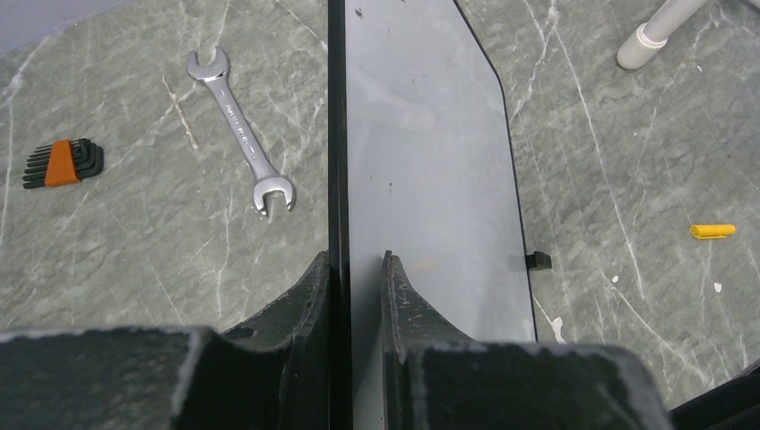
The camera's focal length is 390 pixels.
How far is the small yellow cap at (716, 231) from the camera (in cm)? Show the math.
True size ≈ 4.4 cm
Edge pixels: (691, 232), (735, 231)
Size in the image = √((735 - 691)² + (232 - 231)²) = 44 px
Depth = focal length · true size / size in the image = 390 · 4.4 / 44 = 39.0 cm
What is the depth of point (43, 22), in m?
0.44
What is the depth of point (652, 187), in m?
0.42
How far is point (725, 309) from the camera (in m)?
0.39
